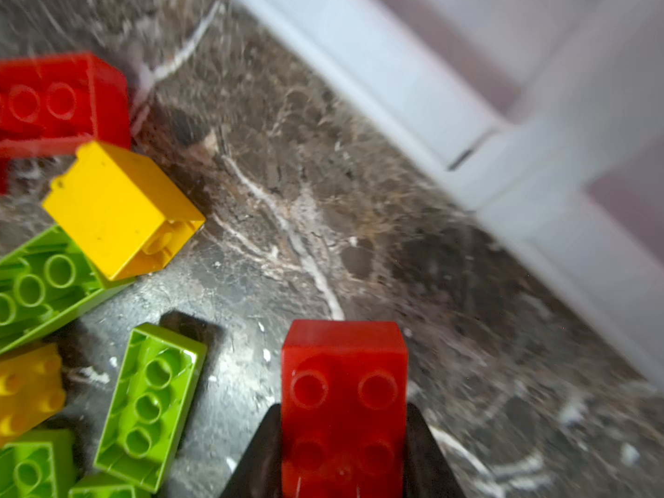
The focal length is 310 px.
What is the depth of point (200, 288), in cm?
14.8
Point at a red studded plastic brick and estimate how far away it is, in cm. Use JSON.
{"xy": [344, 361], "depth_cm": 7.5}
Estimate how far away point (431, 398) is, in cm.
14.4
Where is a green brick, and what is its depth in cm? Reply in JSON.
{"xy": [164, 358], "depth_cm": 13.9}
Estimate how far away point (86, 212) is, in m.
0.117
